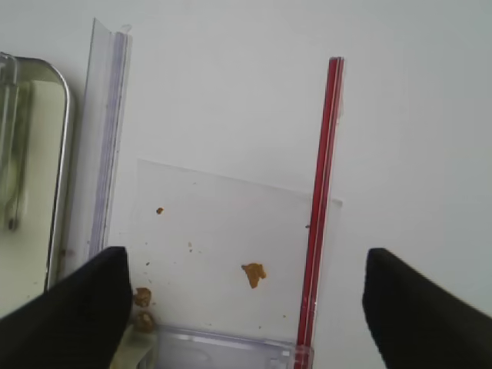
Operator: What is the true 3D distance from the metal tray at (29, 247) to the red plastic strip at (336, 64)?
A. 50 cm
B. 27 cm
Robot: B.
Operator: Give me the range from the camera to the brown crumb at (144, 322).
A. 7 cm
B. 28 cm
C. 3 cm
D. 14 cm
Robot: B.
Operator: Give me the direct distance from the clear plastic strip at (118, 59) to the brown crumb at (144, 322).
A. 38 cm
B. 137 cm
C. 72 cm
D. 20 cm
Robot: D.
